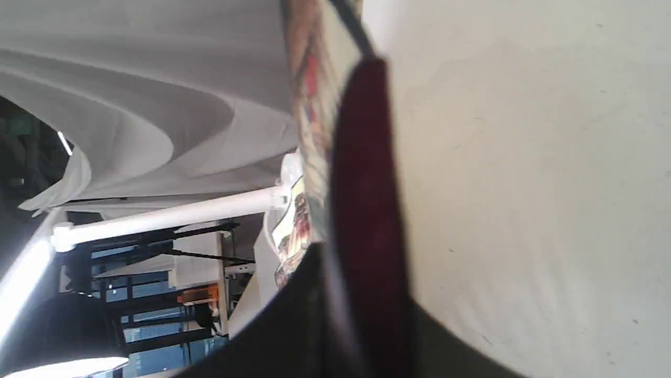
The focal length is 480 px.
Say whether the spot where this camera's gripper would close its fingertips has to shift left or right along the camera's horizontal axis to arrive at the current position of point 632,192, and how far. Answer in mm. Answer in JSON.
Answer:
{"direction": "right", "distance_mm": 112}

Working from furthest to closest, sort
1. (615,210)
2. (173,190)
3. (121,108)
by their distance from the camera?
(173,190) > (121,108) > (615,210)

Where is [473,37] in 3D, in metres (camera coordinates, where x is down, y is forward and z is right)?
(-0.077, 0.293, 0.082)

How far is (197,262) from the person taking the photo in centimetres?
289.1

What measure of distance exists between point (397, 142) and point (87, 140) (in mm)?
2161

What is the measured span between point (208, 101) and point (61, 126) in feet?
2.084

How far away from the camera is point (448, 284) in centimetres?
32.9

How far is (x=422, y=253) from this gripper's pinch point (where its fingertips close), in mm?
254

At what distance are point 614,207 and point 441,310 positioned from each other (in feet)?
0.587

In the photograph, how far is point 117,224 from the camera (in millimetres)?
579

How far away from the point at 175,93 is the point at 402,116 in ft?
5.760

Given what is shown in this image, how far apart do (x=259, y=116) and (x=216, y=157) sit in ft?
1.515

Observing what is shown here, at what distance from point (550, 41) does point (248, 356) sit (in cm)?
21.3

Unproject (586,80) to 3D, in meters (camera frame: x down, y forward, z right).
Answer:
(-0.035, 0.203, 0.104)

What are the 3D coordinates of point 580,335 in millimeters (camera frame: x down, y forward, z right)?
(77, 212, 106)

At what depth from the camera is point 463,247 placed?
0.306 m

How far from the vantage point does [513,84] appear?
25.4cm

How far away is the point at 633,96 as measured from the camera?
0.184 meters

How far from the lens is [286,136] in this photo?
244.6 cm

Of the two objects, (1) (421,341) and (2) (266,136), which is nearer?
(1) (421,341)

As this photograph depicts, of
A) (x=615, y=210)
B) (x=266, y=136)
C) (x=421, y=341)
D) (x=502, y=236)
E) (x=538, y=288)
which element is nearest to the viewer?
(x=421, y=341)

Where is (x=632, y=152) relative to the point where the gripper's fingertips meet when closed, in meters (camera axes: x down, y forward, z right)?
(-0.033, 0.063, 0.112)

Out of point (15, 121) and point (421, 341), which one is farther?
point (15, 121)

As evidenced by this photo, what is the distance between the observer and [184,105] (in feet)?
6.751

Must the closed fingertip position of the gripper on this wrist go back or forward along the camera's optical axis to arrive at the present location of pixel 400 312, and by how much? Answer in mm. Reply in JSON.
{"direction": "back", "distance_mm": 39}

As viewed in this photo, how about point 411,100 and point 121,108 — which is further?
point 121,108

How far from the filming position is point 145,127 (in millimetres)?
2175
